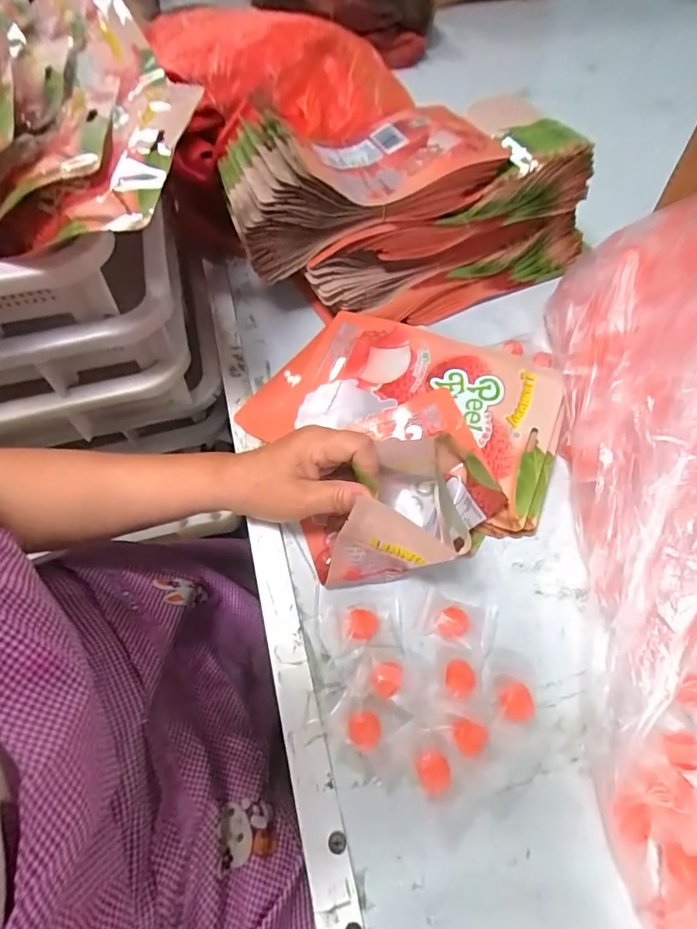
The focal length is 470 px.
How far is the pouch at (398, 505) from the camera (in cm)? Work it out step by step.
Edges: (304, 535), (492, 481)
True size: about 13.5 cm
Size in pixels = sqrt((492 - 304)^2 + (535 - 481)^2) = 196 px
Distance from the camera = focal length * true size / size in pixels = 470 * 13.5 / 196 = 32.4 cm
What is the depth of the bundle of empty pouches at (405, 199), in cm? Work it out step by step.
Edges: (222, 188), (592, 171)
True size: about 38.8 cm
Size in pixels = sqrt((592 - 222)^2 + (188 - 171)^2) = 370 px
Distance from the camera = focal length * true size / size in pixels = 470 * 38.8 / 370 = 49.3 cm
